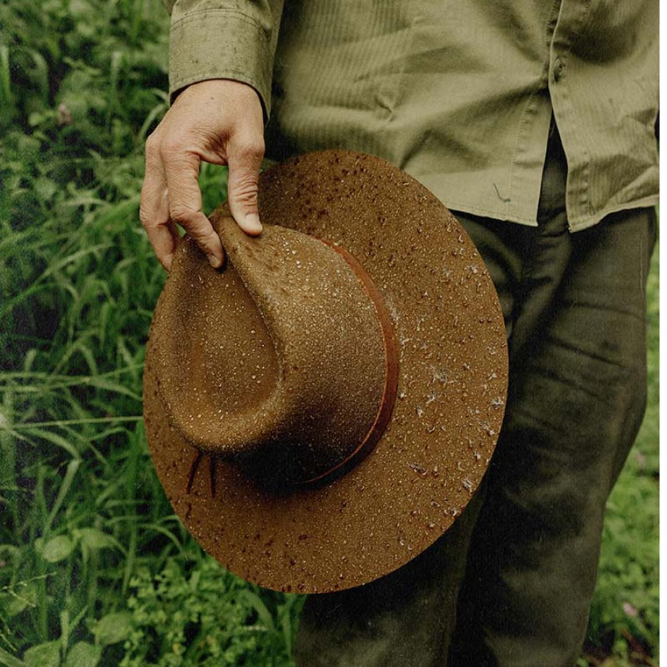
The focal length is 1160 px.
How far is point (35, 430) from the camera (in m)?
1.27
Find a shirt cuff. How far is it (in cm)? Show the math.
Location: (220, 51)
Edges: (169, 42), (272, 60)
Span in the image = sqrt((272 - 169)**2 + (60 - 42)**2) = 105 px
Actual span ~ 9.2 cm
Depth = focal length * actual span / span in the image = 1160 * 9.2 / 105 = 101.6 cm
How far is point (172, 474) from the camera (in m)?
1.12
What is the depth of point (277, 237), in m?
0.99
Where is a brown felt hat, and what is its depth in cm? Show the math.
Location: (327, 377)
Edges: (280, 588), (373, 157)
Span in the image = sqrt((373 - 280)**2 + (588 - 157)**2) = 441 px
Actual span ~ 38.1 cm
Depth = focal length * actual span / span in the image = 1160 * 38.1 / 441 = 100.2 cm
